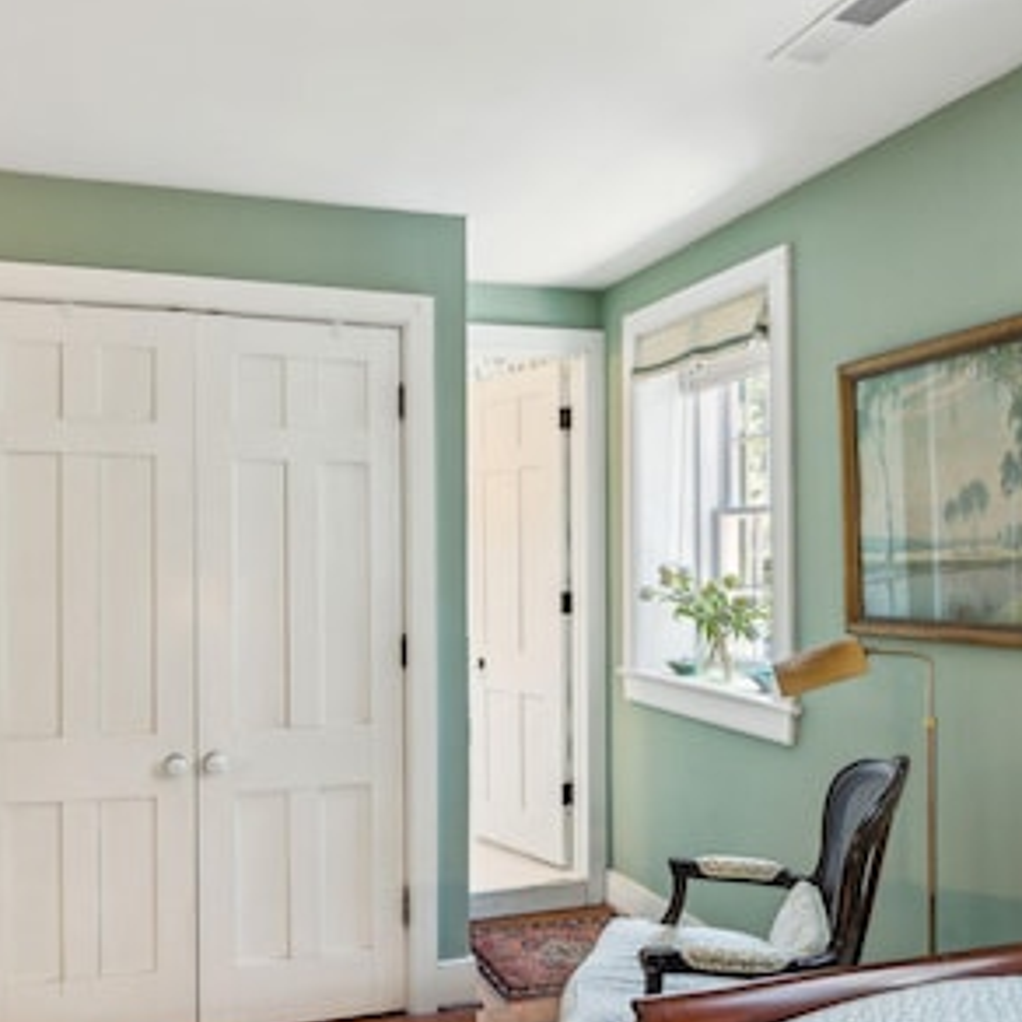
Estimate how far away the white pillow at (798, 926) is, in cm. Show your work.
Edge pixels: (798, 882), (798, 961)
Actual span ≈ 18.1 cm
Span in pixels = 961 - 882 = 79 px
Focal length ≈ 1030 px
Depth = focal length · actual span / span in pixels = 1030 · 18.1 / 79 = 236.0 cm
